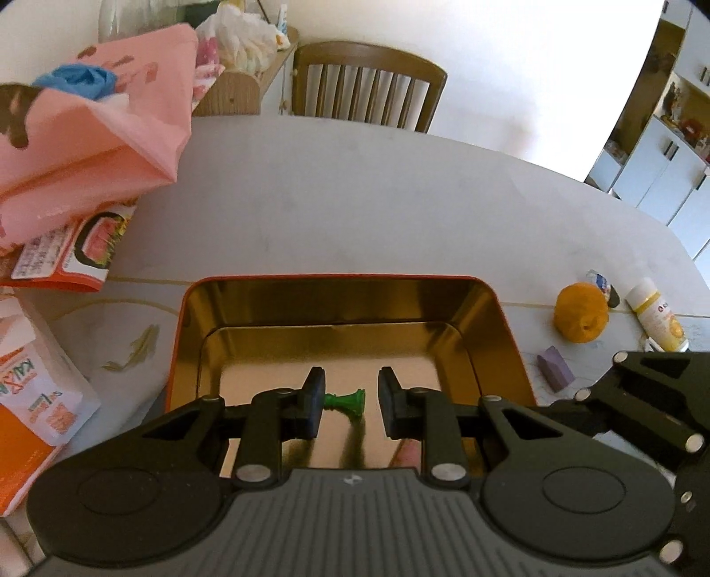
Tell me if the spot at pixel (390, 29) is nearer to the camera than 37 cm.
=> no
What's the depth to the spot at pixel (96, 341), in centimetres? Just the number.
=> 19.1
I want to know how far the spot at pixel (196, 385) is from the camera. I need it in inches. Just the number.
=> 6.5
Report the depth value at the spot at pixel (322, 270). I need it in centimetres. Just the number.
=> 26.4
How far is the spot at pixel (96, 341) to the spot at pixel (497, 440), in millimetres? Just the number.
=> 256
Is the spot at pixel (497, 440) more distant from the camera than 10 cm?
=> no
